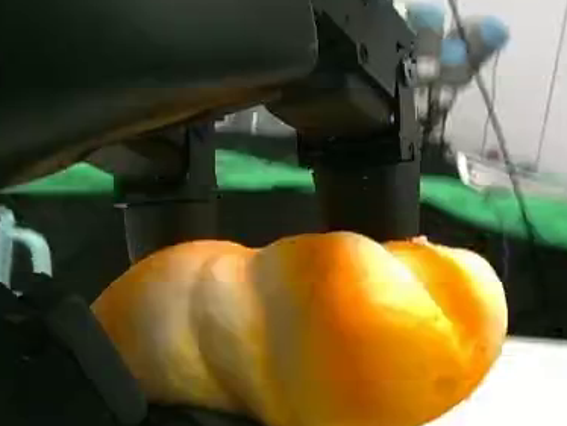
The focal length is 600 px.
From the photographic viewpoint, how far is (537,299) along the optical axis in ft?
2.576

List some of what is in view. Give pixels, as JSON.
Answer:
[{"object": "bread", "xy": [311, 334]}]

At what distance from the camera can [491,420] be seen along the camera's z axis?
1.252 feet

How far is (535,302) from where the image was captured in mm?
785

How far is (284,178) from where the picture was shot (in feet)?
2.768

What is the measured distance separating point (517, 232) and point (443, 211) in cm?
10.5

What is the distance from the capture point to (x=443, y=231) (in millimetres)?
783

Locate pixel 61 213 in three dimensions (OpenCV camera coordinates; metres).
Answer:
(-0.253, 0.001, 0.705)

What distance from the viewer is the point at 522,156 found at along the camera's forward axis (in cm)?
204.6

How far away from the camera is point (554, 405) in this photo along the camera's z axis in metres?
0.412

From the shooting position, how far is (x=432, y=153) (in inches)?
51.54

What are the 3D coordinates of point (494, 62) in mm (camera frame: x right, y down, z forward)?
(725, -517, 2017)

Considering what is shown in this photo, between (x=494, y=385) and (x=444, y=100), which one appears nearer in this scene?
(x=494, y=385)

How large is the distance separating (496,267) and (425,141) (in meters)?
0.560

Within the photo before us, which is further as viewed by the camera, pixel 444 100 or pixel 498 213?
pixel 444 100

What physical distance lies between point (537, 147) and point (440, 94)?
0.935 meters

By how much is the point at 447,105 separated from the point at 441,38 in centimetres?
18.9

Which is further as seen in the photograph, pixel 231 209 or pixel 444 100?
pixel 444 100
